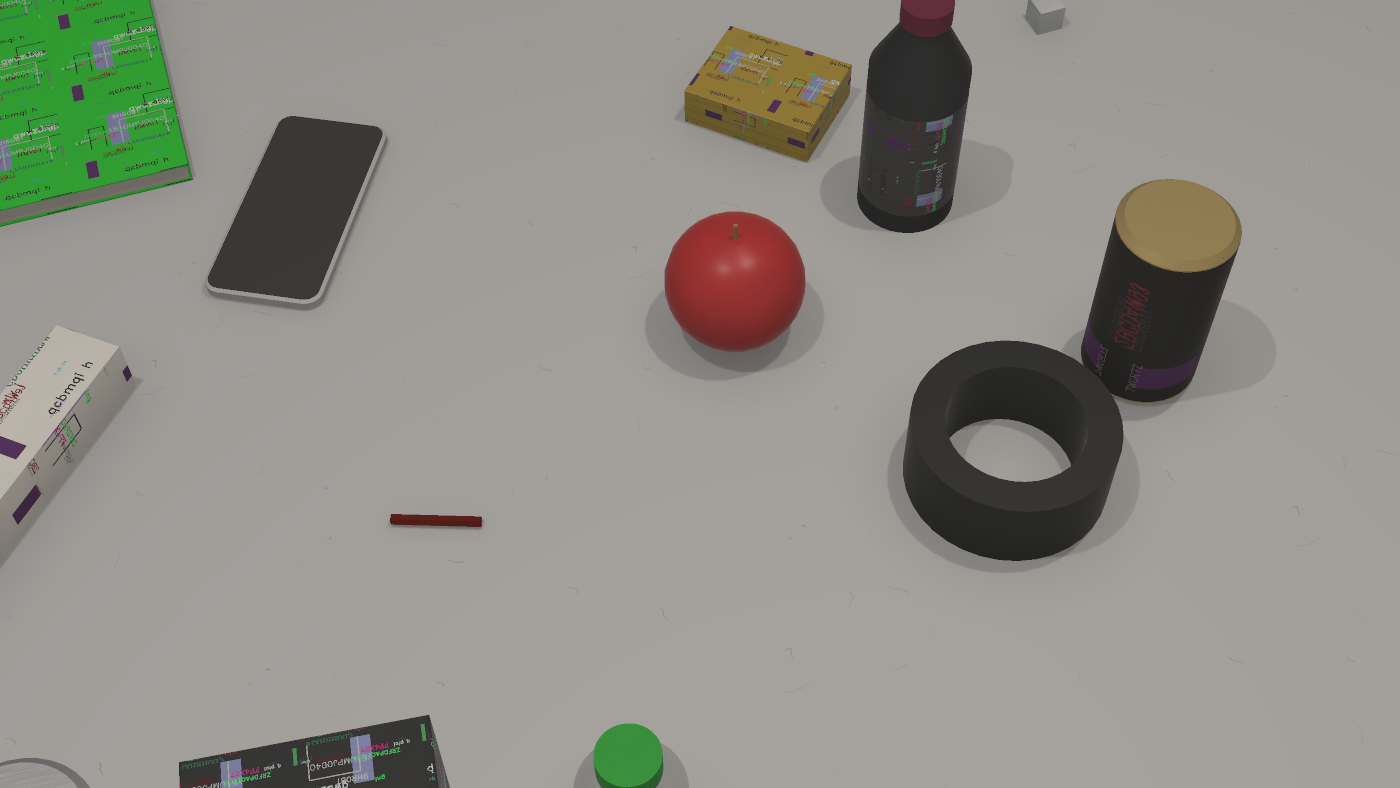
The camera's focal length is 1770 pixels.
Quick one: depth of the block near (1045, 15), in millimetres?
That's 1190 millimeters.

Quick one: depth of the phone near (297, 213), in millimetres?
That's 1098 millimeters.

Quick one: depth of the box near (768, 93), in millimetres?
That's 1130 millimeters.

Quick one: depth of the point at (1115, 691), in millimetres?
That's 904 millimeters.

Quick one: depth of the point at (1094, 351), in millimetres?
That's 1005 millimeters.

